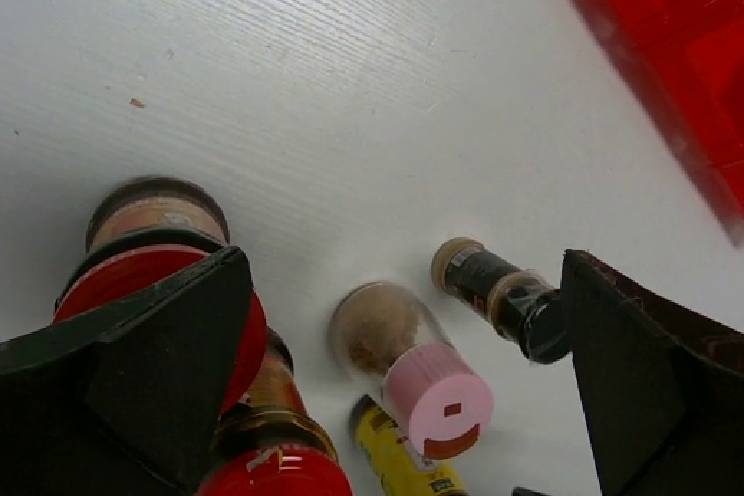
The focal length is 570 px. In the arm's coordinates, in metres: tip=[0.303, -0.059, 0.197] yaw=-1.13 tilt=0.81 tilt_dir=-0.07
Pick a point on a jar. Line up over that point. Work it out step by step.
Jar: pixel (391, 342)
Where the gripper would land: (261, 165)
Gap right in the picture ≈ 0.051 m
Gap up in the picture ≈ -0.091 m
Picture right, in the arm's axes = (cos(yaw), sin(yaw)) = (cos(-1.13), sin(-1.13)) = (0.427, -0.904)
Picture up, in the arm's axes = (-sin(yaw), cos(yaw)) = (0.904, 0.427)
Move = gap right × picture right + gap up × picture up = 0.051 × (0.427, -0.904) + (-0.091) × (0.904, 0.427) = (-0.060, -0.085) m
Goal = tip + move = (0.303, -0.059) + (-0.060, -0.085) = (0.243, -0.144) m
Length of the move = √((-0.060)² + (-0.085)²) = 0.104 m
Lined up before moving (within 0.02 m)? 0.104 ≥ 0.02, so no
